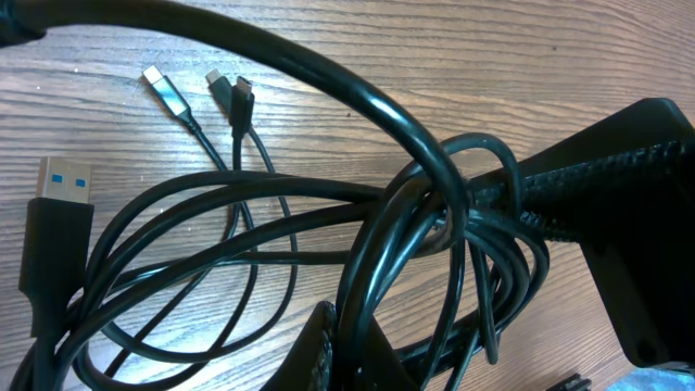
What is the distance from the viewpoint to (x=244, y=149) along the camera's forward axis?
0.236m

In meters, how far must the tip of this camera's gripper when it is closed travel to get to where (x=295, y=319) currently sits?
0.189

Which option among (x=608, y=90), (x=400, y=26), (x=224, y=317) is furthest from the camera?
(x=608, y=90)

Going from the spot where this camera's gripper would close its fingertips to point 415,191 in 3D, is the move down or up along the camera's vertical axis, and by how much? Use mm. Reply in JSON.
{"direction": "up", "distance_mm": 35}

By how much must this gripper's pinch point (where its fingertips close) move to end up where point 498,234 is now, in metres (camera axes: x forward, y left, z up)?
(0.007, -0.045, 0.023)

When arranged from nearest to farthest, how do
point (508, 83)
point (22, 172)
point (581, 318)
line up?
point (22, 172) < point (508, 83) < point (581, 318)

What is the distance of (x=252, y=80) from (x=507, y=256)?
19.4cm

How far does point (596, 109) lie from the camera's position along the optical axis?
0.442 meters

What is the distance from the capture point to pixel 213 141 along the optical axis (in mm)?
226

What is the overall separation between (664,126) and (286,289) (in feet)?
0.756

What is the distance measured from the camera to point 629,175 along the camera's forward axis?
111mm

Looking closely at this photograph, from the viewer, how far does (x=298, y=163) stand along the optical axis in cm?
25.6

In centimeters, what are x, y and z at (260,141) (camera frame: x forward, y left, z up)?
(23.7, 5.9, 3.6)

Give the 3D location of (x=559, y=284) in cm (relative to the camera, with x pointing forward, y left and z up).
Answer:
(44.6, -26.9, -11.2)

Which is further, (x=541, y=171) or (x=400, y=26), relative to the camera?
(x=400, y=26)

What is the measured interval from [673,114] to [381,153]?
7.90 inches

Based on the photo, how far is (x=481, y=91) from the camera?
1.111 feet

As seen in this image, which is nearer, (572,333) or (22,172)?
(22,172)

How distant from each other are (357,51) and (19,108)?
0.208 m

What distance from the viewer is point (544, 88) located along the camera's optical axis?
0.386 metres

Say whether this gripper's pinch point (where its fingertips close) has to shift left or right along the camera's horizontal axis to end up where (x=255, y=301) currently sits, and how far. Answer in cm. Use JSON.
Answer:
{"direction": "left", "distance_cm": 6.6}

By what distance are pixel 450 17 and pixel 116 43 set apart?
25.7cm

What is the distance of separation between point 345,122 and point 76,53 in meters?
0.167

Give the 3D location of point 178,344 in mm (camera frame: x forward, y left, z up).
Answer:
(229, 111, -97)

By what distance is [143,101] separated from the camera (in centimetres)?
20.4

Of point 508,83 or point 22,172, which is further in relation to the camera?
point 508,83

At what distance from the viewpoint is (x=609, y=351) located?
0.539 metres
